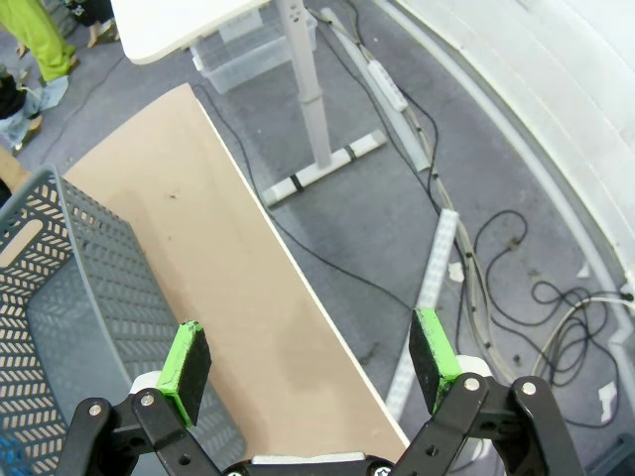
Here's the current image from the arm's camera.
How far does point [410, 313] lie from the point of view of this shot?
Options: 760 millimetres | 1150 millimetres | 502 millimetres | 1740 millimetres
1150 millimetres
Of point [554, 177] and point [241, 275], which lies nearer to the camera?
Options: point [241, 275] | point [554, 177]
point [241, 275]
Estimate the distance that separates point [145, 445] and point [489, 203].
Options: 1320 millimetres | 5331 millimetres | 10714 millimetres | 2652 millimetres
1320 millimetres
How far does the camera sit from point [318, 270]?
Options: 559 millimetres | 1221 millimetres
1221 millimetres
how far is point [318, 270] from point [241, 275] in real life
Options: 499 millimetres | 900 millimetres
900 millimetres
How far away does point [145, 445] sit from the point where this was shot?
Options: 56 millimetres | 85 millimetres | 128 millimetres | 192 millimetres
85 millimetres
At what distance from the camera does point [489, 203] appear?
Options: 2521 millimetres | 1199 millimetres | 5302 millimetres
1199 millimetres
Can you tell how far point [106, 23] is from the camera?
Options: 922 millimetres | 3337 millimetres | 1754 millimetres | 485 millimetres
1754 millimetres
